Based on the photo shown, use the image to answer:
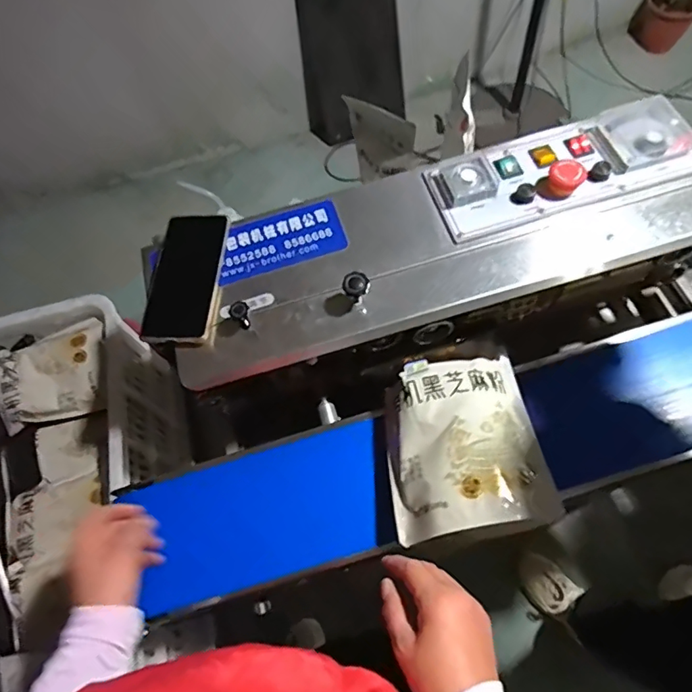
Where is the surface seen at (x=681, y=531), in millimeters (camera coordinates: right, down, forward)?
(783, 433, 1197)

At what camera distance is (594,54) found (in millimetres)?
2063

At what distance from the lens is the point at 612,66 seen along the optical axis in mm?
2099

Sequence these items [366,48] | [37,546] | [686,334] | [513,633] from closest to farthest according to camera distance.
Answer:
1. [686,334]
2. [37,546]
3. [513,633]
4. [366,48]

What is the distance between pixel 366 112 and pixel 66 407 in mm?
626

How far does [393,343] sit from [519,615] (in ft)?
3.20

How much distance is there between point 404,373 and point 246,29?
5.653 ft

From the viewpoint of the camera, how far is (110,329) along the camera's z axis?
77.8cm

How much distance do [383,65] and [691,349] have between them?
5.236 feet

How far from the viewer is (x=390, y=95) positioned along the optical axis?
189.5 cm

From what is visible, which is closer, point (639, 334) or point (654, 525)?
point (639, 334)

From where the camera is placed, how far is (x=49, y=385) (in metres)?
0.75

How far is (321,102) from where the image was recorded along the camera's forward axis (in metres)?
1.82

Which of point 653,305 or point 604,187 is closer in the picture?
point 604,187

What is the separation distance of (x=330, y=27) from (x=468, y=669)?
5.699 feet

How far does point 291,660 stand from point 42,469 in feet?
1.85

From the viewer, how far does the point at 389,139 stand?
0.76 m

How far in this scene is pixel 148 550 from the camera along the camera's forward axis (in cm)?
49.7

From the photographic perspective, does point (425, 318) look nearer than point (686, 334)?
Yes

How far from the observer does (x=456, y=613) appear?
0.38 meters

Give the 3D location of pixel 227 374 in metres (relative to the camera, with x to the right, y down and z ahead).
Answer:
(-0.124, 0.030, 0.534)

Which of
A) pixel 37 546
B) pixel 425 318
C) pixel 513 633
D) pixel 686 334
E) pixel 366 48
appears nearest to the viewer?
pixel 425 318

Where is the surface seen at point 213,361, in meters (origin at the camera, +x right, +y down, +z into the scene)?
(-0.139, 0.016, 0.538)
